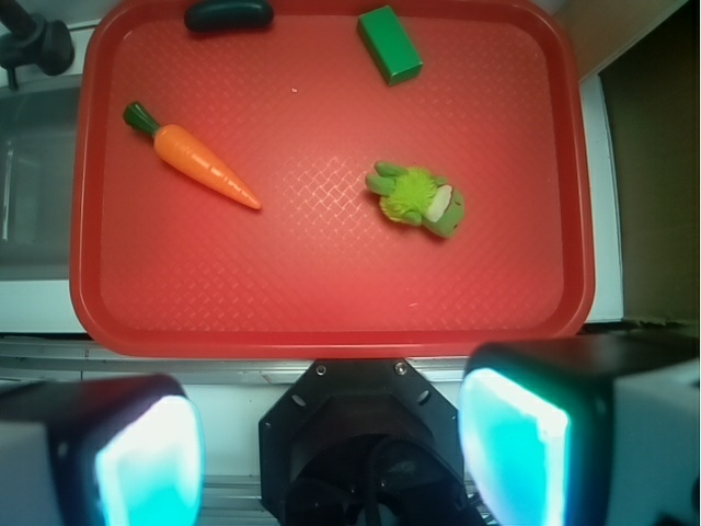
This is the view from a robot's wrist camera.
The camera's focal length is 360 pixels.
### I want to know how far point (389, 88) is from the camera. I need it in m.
0.287

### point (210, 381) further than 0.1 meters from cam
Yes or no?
yes

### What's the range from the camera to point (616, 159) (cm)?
29.1

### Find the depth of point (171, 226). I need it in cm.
27.6

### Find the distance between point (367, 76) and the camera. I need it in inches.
11.3

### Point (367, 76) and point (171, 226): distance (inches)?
7.7

